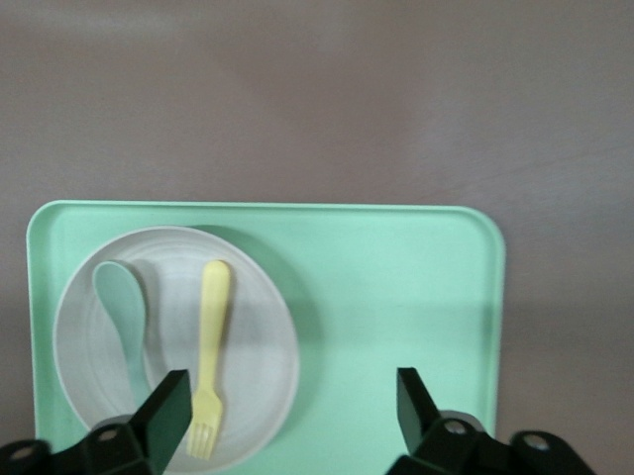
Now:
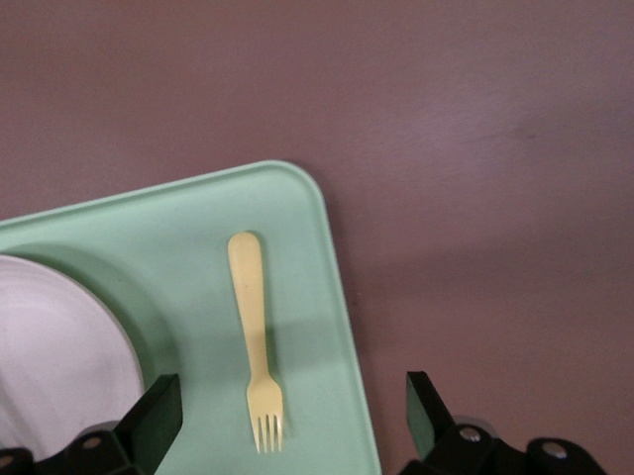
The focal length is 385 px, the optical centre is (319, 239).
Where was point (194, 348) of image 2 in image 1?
[339, 355]
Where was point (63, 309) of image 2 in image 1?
[233, 291]
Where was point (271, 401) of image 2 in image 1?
hidden
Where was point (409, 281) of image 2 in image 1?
[554, 345]
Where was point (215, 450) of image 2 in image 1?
[330, 453]
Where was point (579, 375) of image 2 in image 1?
out of view
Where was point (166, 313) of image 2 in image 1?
[324, 317]
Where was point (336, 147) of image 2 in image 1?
[519, 209]
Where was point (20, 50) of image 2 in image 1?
[262, 61]
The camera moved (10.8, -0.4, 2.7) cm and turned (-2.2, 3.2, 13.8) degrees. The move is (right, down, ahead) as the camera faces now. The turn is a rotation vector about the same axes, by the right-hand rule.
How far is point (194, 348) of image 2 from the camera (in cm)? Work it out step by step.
Same point in image 1: (339, 355)
Lens distortion: small
With the camera's turn undone = (339, 355) rotated by (2.2, -3.2, -13.8) degrees = (343, 333)
Shift in x = 343 − 194 = 149 px
Pixels from centre = 343 − 319 = 24 px
Depth = (focal length × move right − pixels from centre × move ahead) ÷ shift = (385 × 10.8 − 24 × 2.7) ÷ 149 = (4158 − 64.8) ÷ 149 = 4093.2 ÷ 149 = 27.5 cm
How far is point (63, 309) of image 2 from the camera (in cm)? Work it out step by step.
Same point in image 1: (233, 291)
Lens distortion: small
With the camera's turn undone = (233, 291) rotated by (2.2, -3.2, -13.8) degrees = (224, 298)
Shift in x = 224 − 63 = 161 px
Pixels from centre = 224 − 319 = -95 px
Depth = (focal length × move right − pixels from centre × move ahead) ÷ shift = (385 × 10.8 − (-95) × 2.7) ÷ 161 = (4158 − (-256.5)) ÷ 161 = 4414.5 ÷ 161 = 27.4 cm
